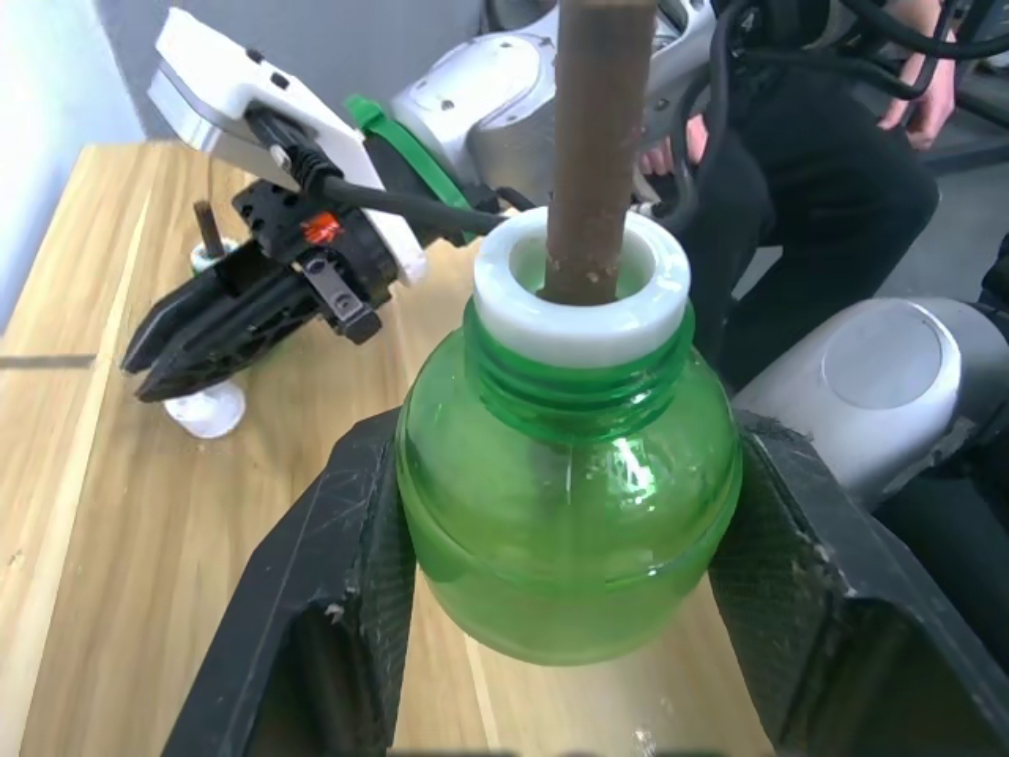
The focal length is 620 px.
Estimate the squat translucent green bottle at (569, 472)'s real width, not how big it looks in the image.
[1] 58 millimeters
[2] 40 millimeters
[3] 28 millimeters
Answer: 2
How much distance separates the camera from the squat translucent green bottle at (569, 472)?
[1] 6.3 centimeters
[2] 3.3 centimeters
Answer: 1
